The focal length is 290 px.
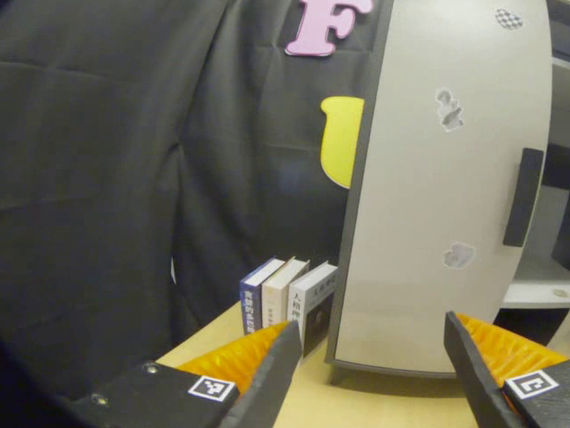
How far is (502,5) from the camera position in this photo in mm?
226

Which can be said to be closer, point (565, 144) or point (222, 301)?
point (565, 144)

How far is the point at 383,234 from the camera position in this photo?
0.395 meters

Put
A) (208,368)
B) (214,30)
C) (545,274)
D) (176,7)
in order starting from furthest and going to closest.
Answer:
1. (214,30)
2. (176,7)
3. (545,274)
4. (208,368)

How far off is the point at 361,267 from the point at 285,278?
0.209 metres

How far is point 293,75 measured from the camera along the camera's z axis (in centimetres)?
88.1

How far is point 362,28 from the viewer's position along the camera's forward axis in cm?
77.0

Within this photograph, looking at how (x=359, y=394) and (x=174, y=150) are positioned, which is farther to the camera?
(x=174, y=150)

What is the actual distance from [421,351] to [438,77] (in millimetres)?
518

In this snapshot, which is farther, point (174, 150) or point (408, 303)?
point (174, 150)

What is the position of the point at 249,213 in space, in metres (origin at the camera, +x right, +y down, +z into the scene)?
(-0.129, 0.000, 1.021)

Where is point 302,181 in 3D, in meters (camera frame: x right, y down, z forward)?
(0.054, -0.119, 0.923)

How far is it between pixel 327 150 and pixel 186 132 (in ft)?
1.794

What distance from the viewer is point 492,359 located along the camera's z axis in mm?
82

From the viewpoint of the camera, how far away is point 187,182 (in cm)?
103.3

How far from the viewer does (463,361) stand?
0.311ft

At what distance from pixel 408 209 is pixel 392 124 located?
0.137m

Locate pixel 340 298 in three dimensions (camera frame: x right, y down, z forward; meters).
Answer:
(0.083, 0.159, 0.446)

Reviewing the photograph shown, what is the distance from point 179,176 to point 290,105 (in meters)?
0.499

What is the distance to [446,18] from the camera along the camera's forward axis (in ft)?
0.906

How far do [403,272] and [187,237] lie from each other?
88.6 centimetres

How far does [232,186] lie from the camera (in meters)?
0.993

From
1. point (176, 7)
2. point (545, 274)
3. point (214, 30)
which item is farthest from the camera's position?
point (214, 30)
